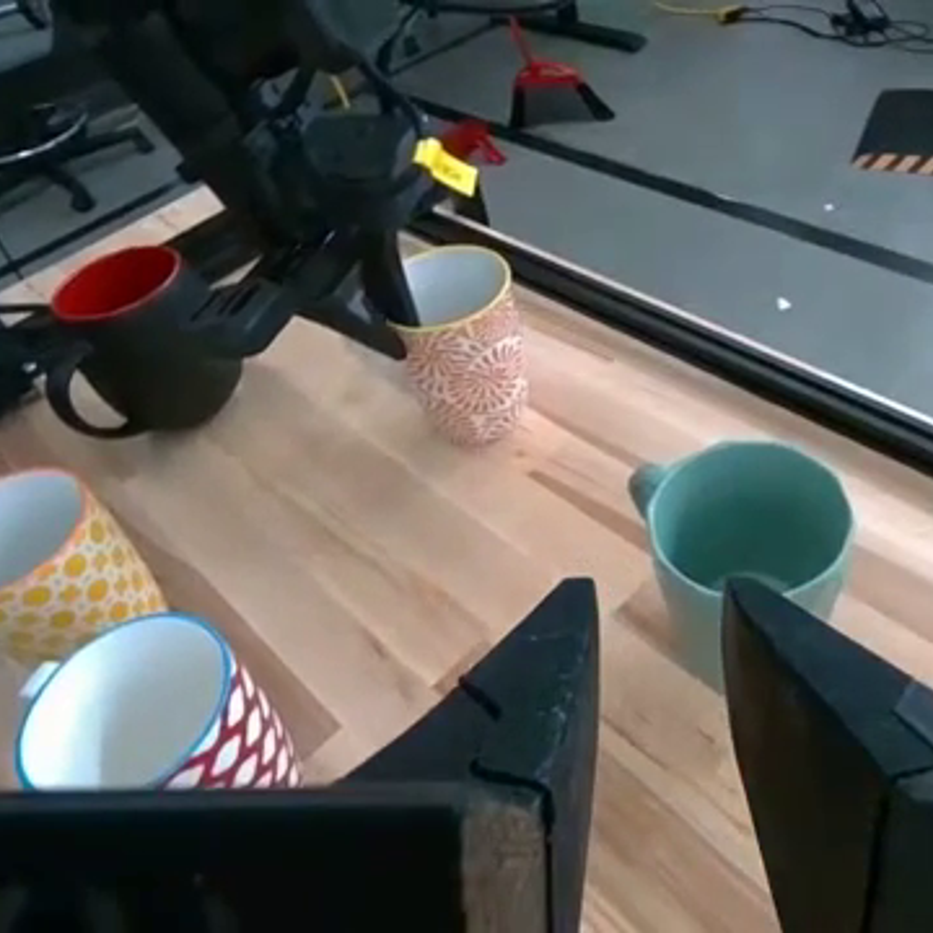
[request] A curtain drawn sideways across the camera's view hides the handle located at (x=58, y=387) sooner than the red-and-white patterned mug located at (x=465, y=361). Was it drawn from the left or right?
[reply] left
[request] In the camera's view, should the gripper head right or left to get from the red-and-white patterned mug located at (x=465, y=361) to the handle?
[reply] left
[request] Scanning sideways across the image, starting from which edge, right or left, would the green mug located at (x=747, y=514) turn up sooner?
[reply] right
